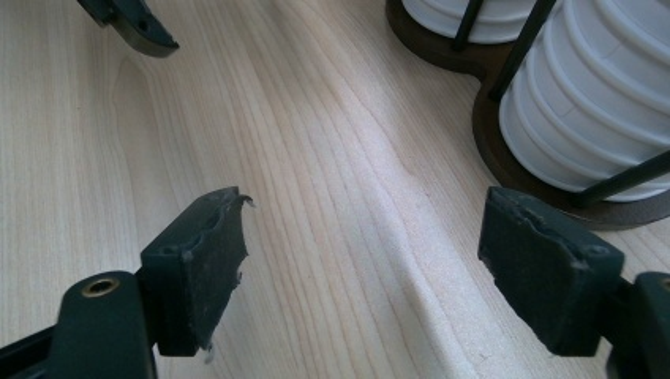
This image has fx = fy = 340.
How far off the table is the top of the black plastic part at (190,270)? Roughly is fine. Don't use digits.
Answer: Eight centimetres.
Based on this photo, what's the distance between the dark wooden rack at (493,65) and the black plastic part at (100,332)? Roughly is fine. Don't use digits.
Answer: Twenty centimetres.
